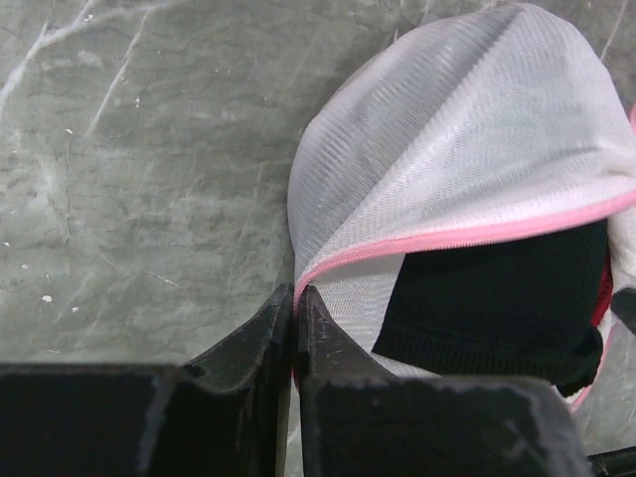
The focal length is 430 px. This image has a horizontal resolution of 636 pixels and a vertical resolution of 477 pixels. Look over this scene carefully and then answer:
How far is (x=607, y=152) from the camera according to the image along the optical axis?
16.8 cm

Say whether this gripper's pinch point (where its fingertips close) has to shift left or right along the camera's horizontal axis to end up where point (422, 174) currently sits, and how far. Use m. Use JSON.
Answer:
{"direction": "right", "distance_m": 0.043}

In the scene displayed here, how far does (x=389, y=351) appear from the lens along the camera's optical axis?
18.3 centimetres

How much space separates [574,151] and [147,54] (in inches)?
6.99

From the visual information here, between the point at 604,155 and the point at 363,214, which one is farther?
the point at 604,155

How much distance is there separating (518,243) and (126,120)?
177 mm

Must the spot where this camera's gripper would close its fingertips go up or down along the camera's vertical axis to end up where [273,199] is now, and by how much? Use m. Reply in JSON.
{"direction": "up", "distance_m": 0.038}

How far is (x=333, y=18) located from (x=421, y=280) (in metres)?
0.139

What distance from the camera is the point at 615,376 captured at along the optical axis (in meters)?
0.368

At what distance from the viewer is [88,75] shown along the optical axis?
17.2cm

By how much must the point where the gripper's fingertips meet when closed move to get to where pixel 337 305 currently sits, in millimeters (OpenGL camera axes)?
(14, -6, -7)

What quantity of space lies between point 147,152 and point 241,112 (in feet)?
0.154

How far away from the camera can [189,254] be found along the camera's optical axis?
196 mm

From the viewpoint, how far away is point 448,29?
0.590 feet

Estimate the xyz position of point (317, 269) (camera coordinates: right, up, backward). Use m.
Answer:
(0.000, -0.010, -0.139)

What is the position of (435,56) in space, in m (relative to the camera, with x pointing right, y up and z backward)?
(0.048, 0.075, -0.175)

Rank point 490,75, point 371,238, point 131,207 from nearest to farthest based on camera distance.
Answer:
point 371,238, point 490,75, point 131,207

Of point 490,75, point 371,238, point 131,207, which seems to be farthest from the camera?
point 131,207

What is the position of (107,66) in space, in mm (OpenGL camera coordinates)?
(-86, 71, -175)

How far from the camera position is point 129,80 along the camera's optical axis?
17.9cm

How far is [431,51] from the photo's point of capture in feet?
0.583

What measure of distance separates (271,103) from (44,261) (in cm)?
12.1

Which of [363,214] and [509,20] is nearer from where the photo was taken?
[363,214]

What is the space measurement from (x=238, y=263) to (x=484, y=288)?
0.372ft

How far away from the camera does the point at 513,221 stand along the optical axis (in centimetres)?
14.7

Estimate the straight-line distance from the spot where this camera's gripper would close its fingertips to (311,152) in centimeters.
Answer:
6.5

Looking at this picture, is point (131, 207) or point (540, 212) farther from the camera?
point (131, 207)
